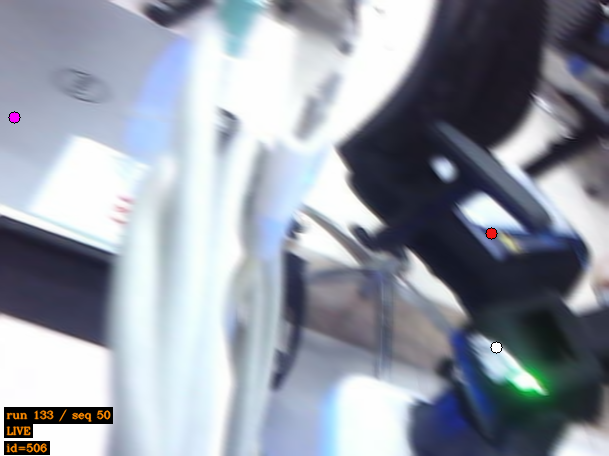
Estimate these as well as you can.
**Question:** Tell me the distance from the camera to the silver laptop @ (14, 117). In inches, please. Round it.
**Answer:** 16 inches

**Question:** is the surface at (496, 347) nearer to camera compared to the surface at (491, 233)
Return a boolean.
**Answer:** true

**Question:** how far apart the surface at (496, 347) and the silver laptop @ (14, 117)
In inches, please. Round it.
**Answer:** 14 inches

